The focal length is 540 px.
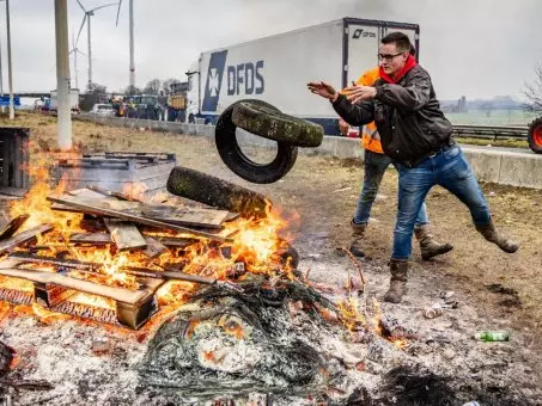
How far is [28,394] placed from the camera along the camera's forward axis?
10.7ft

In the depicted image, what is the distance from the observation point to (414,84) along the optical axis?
459cm

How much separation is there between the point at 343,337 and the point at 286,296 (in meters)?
0.57

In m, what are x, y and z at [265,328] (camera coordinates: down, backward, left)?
(0.91, -3.93, 0.04)

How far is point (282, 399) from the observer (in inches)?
127

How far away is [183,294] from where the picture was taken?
422 centimetres

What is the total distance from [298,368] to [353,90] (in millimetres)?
2224

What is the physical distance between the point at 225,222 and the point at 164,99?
3908cm

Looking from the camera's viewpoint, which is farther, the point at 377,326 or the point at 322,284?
the point at 322,284

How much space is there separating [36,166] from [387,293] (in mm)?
7807

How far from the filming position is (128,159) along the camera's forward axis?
27.9ft

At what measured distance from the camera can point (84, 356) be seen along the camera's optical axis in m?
3.68

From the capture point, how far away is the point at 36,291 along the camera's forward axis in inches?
159

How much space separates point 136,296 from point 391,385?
5.89ft

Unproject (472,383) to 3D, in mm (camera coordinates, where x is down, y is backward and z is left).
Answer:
(1177, -3435, -1304)

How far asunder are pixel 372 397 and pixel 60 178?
6.17 meters

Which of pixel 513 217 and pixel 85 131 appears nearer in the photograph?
pixel 513 217

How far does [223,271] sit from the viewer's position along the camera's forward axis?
4.51 meters

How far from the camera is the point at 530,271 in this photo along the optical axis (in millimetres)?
5819

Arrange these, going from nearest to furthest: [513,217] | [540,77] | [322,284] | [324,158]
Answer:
[322,284] → [513,217] → [324,158] → [540,77]

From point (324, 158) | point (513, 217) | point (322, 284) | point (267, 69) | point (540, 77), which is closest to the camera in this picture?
point (322, 284)

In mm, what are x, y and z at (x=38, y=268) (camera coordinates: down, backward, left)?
(508, -4351, 1802)

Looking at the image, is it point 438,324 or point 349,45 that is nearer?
point 438,324
